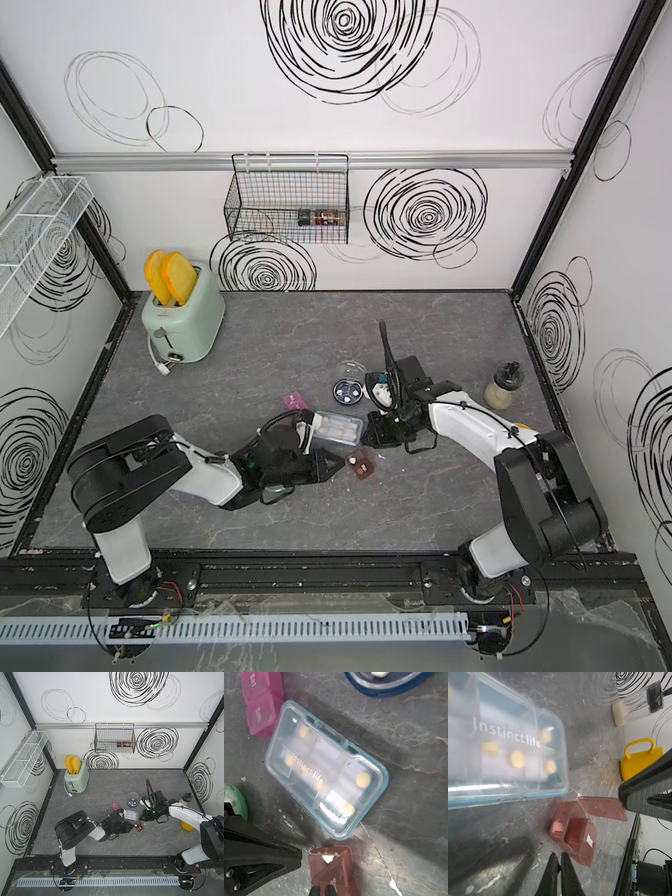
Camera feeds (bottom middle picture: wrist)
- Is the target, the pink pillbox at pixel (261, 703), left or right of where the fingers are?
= left
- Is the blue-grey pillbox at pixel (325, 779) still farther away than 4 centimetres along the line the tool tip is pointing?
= Yes.
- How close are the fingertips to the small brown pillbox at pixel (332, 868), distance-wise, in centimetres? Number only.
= 4.1
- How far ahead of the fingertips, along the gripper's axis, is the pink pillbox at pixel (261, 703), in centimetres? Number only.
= 11.3
